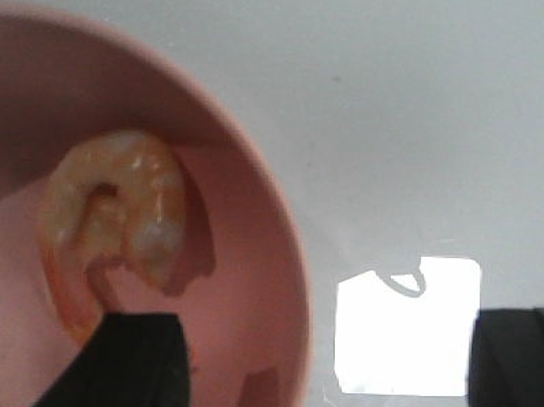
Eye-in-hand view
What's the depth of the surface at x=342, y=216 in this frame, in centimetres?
21 centimetres.

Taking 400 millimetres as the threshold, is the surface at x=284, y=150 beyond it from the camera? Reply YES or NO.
NO.

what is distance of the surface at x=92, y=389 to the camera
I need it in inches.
4 inches.

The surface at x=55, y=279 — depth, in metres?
0.19 metres.

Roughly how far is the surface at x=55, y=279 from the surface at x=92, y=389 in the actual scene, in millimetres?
102 millimetres.

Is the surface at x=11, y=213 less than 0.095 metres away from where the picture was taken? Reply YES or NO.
NO.

